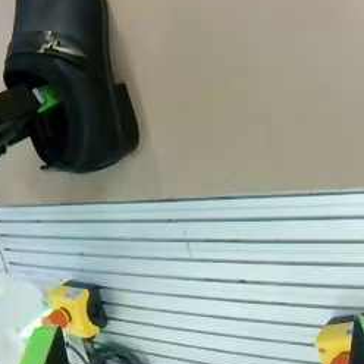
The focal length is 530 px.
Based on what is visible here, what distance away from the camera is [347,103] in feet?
1.345

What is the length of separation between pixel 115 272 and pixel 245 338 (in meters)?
0.242

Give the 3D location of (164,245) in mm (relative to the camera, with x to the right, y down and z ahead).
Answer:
(-25, 92, 767)

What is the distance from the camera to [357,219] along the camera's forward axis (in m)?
0.581

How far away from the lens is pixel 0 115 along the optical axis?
451 mm

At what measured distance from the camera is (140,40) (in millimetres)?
505

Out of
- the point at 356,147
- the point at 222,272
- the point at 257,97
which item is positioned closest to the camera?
the point at 356,147

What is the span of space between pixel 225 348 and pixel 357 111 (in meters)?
0.480

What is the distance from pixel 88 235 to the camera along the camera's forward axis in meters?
0.862

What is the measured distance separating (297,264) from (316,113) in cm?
27.4

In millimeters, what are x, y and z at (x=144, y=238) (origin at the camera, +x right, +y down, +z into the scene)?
(-56, 84, 789)

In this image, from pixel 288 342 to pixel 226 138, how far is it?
1.151 ft

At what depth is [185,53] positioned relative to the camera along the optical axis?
480 mm

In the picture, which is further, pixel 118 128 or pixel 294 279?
pixel 294 279

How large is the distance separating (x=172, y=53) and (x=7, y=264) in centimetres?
70.9

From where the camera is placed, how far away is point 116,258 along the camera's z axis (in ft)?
2.753

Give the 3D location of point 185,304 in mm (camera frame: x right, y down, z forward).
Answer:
(5, 184, 785)

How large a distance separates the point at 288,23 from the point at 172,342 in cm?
58.2

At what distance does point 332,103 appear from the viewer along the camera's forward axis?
0.417m

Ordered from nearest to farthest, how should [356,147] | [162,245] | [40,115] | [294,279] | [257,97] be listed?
[356,147] → [257,97] → [40,115] → [294,279] → [162,245]

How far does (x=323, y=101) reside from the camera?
1.382ft

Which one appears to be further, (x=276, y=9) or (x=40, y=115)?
(x=40, y=115)

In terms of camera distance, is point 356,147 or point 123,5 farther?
point 123,5
